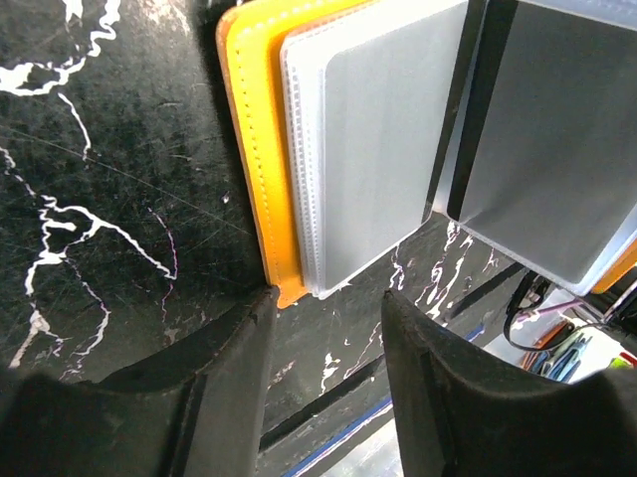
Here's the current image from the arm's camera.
From the lens, the card holder at (614, 91) is about 100 mm away.
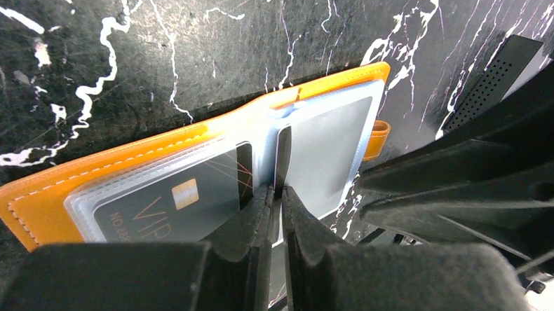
From the lens, the card holder at (29, 200) is about 78 mm away.
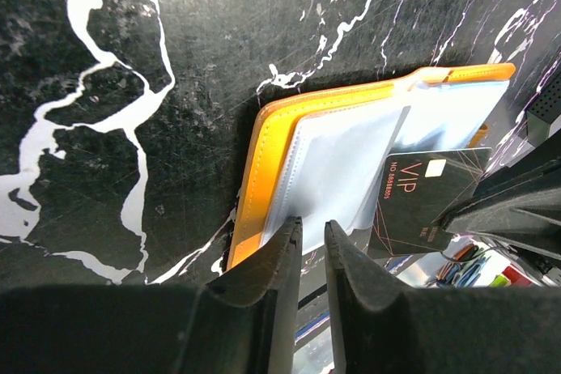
From the lens, the black VIP card at (429, 180) is about 179 mm away.
